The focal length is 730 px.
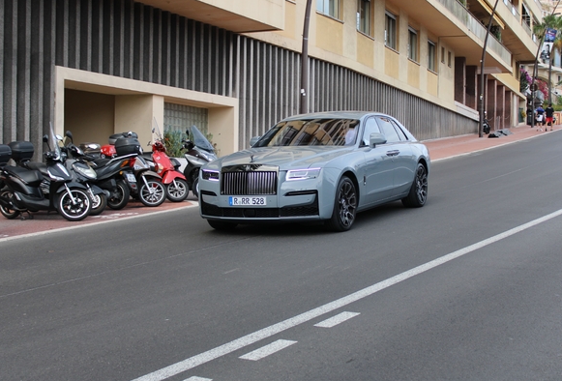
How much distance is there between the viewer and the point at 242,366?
4432mm

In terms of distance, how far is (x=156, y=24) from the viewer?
717 inches

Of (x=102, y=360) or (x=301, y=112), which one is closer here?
(x=102, y=360)

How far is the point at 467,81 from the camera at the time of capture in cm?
5359

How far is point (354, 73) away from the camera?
29.9 metres

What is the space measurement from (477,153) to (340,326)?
25.6m

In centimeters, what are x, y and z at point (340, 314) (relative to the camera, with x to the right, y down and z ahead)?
(45, 95, 554)

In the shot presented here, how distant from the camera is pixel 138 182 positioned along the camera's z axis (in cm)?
1350

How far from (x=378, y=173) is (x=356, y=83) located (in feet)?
65.9

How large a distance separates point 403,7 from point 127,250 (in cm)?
2974

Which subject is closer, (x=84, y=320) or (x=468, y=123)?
(x=84, y=320)

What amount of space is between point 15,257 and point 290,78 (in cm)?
1722

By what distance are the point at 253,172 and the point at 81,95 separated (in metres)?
11.5

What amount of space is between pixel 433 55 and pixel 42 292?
3888 centimetres

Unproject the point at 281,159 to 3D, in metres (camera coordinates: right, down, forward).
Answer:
(0.01, -0.41, 9.46)

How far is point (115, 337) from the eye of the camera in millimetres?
5091

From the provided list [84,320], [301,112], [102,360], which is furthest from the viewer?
[301,112]

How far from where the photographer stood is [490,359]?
4.51 m

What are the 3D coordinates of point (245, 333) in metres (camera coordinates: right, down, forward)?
(-0.25, 1.00, 5.12)

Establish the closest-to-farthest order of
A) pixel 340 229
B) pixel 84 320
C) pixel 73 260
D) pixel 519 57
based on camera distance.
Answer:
pixel 84 320 < pixel 73 260 < pixel 340 229 < pixel 519 57

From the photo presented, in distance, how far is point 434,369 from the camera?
4325mm

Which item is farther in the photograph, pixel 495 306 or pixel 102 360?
pixel 495 306

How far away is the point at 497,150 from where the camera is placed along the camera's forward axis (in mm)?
30918
